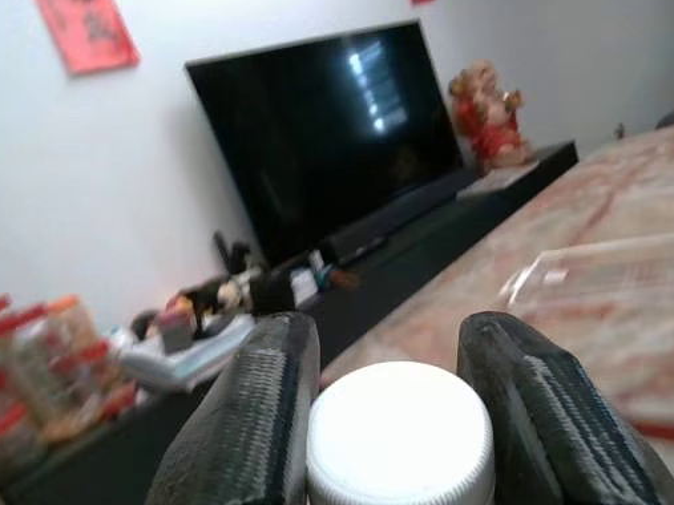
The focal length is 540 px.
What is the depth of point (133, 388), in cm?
107.5
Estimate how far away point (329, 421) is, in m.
0.079
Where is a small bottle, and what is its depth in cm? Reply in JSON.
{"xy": [400, 437], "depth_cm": 7.5}
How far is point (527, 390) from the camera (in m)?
0.069
